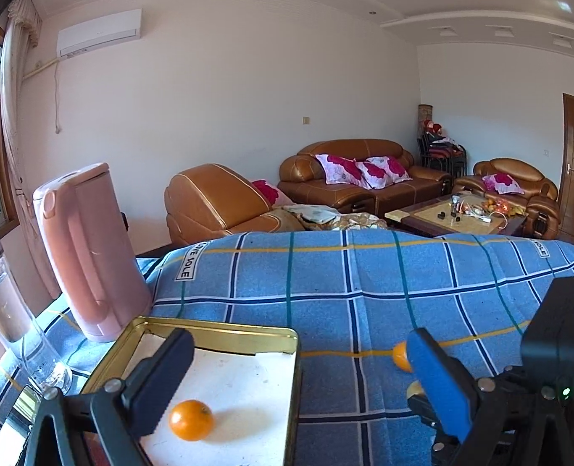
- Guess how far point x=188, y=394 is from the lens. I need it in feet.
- Maybe 0.7 feet.
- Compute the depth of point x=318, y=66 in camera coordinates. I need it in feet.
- Estimated at 8.4 feet.
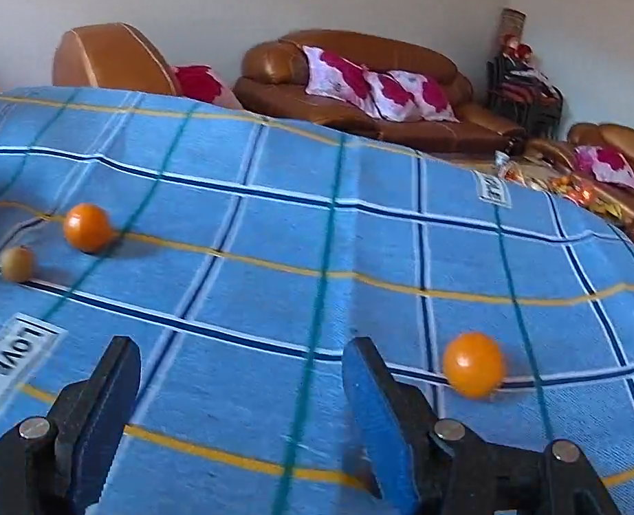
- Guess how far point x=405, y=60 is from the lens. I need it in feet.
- Maybe 9.5 feet.
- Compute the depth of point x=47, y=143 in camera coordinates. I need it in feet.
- Estimated at 1.2 feet.
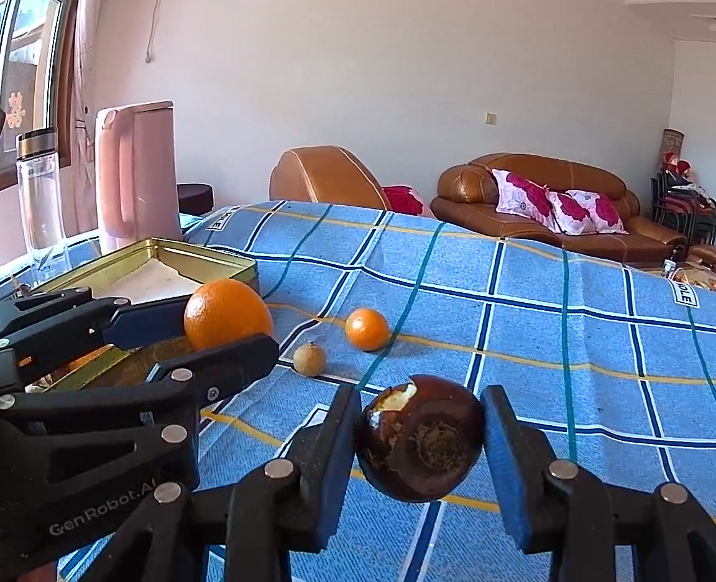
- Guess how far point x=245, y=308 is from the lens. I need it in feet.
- Maybe 0.5 feet.
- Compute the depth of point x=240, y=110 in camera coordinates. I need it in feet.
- Estimated at 7.3 feet.
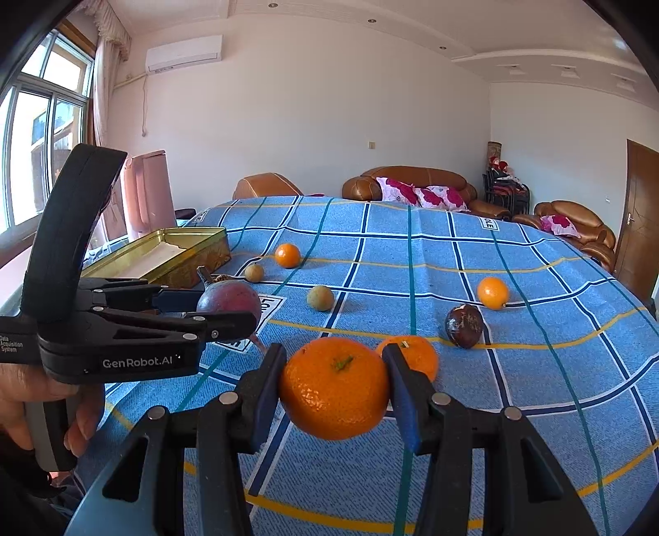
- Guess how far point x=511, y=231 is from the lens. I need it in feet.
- Maybe 1.2 feet.
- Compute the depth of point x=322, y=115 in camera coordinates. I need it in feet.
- Estimated at 7.5 feet.
